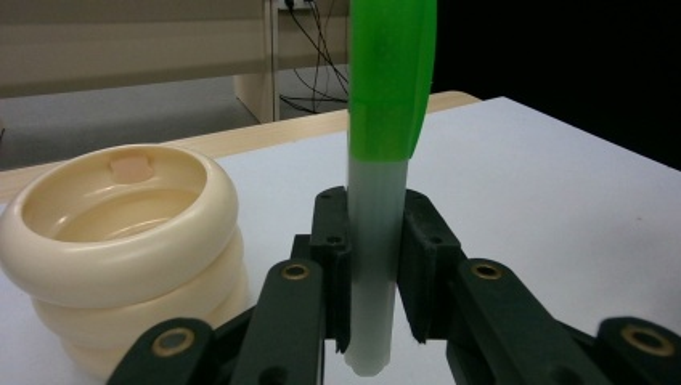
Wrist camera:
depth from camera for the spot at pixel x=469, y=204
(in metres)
0.348
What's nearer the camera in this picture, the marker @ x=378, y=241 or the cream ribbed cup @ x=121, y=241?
marker
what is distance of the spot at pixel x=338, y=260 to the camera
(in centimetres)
7.5
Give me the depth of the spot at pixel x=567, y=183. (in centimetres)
39.6
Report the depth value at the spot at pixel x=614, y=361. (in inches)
2.1
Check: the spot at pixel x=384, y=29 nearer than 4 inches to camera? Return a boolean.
True
